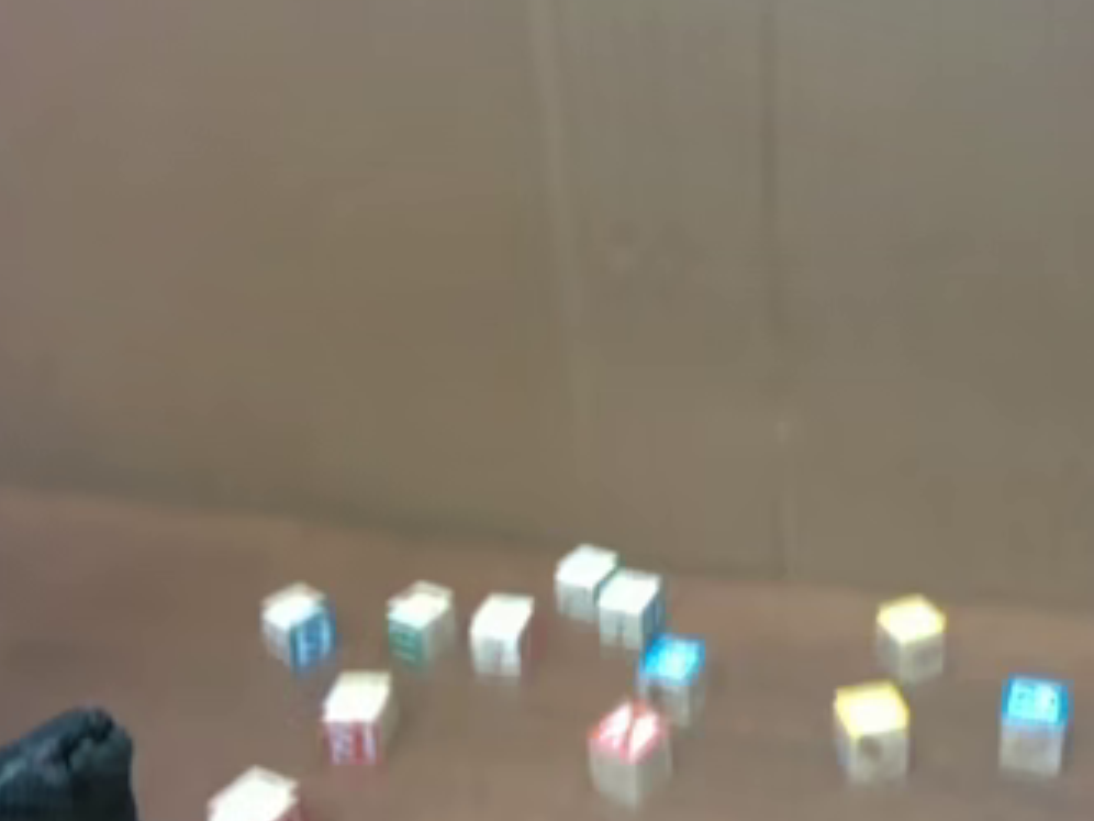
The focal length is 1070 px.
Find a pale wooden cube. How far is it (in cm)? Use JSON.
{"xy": [871, 707], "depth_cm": 53.2}
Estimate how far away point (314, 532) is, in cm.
81.9
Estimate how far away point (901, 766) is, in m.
0.53
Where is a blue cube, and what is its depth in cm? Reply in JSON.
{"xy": [1039, 697], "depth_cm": 52.8}
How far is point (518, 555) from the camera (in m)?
0.77
